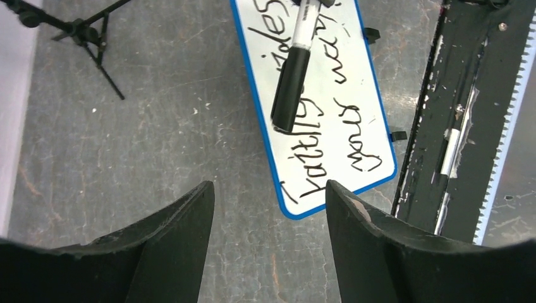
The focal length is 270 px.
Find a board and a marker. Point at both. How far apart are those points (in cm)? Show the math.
Board: at (335, 148), depth ≈ 34.0 cm
Marker: at (296, 62), depth ≈ 13.2 cm
Gap in the image plane ≈ 7.7 cm
Depth gap = 34.0 - 13.2 = 20.8 cm
Total distance = √(gap in the image plane² + depth gap²) = √(7.7² + 20.8²) = 22.2 cm
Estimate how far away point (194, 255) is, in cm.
11.4
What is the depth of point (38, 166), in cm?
53.0
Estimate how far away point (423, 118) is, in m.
0.413
